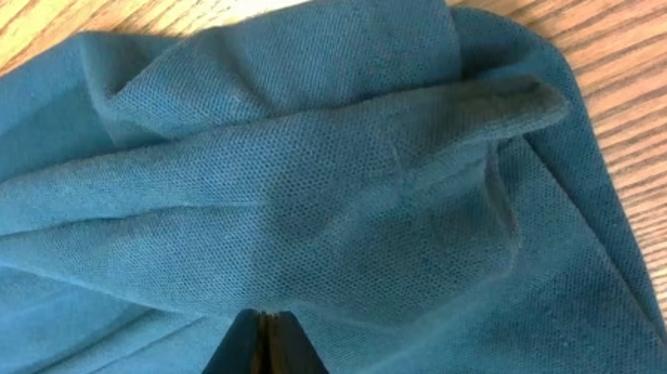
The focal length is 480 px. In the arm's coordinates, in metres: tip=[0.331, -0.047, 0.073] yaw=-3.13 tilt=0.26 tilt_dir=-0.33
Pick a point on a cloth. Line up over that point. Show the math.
Cloth: pixel (323, 162)
Going straight down, the gripper lands at: (300, 241)
Error right in the picture ~ 0.005 m
Error up in the picture ~ 0.022 m
Picture right, in the arm's axes = (cos(yaw), sin(yaw)) = (cos(-3.13), sin(-3.13)) = (-1.000, -0.012)
Picture up, in the arm's axes = (-sin(yaw), cos(yaw)) = (0.012, -1.000)
Move = error right * picture right + error up * picture up = 0.005 * (-1.000, -0.012) + 0.022 * (0.012, -1.000) = (-0.005, -0.022) m
New position = tip + move = (0.331, -0.047) + (-0.005, -0.022) = (0.326, -0.069) m
Distance to move = sqrt((-0.005)**2 + (-0.022)**2) = 0.023 m
Lined up before moving (within 0.02 m)? 0.023 >= 0.02, so no
